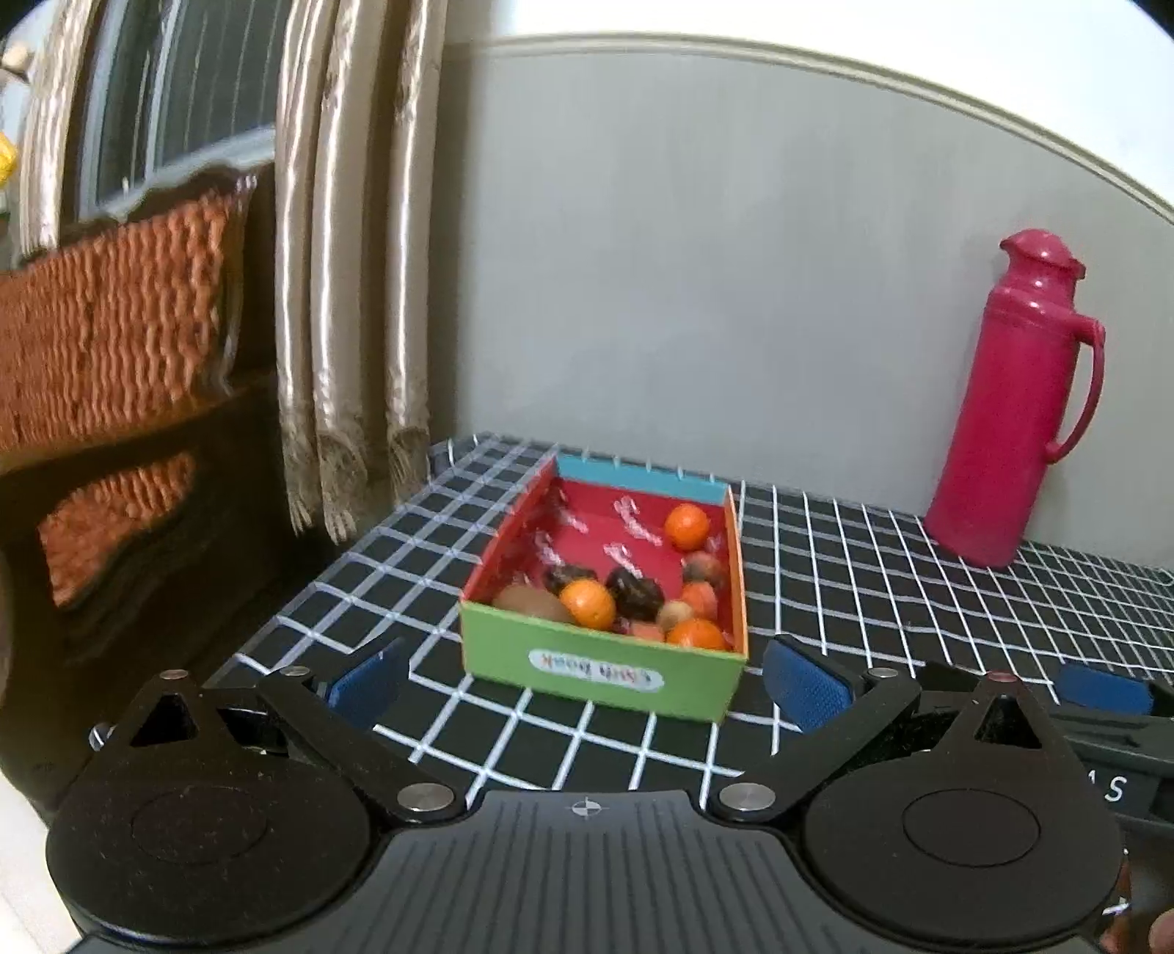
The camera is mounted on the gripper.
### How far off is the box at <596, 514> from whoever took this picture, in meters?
0.520 meters

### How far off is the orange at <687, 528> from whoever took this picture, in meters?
0.470 meters

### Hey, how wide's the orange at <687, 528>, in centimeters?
4.1 centimeters

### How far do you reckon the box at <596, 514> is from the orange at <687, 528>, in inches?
3.7 inches

